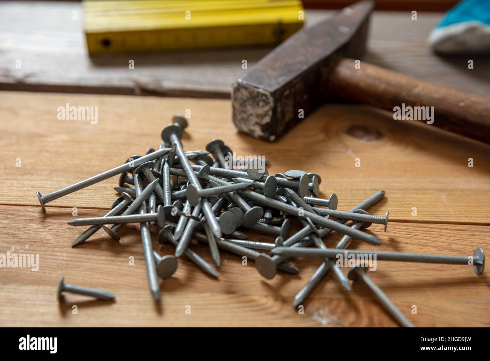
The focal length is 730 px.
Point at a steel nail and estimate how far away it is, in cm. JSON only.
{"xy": [389, 256], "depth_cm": 23.5}
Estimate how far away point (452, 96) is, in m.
0.295
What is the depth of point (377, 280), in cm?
23.5
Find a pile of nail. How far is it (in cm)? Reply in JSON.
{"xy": [236, 210], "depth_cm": 24.6}
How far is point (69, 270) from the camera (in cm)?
23.6
